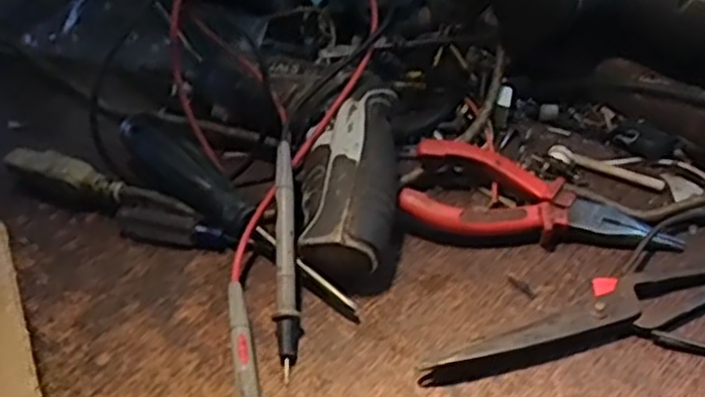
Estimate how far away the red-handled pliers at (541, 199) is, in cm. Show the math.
Edges: (407, 156), (650, 226)
Real size parallel to the image plane ≈ 13.3 cm
Size in the image = √((650 - 407)² + (226 - 156)²) = 253 px
Focal length ≈ 760 px
Distance = focal length × real size / size in the image = 760 × 13.3 / 253 = 40.0 cm
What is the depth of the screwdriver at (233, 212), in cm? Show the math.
Edges: (154, 115), (348, 318)
Real size parallel to the image plane ≈ 14.2 cm
Size in the image = √((348 - 154)² + (318 - 115)²) = 281 px
Distance = focal length × real size / size in the image = 760 × 14.2 / 281 = 38.4 cm
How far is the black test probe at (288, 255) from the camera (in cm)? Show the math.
Edges: (288, 133), (286, 381)
Real size parallel to the image plane ≈ 12.1 cm
Size in the image = √((288 - 286)² + (381 - 133)²) = 248 px
Distance = focal length × real size / size in the image = 760 × 12.1 / 248 = 37.1 cm
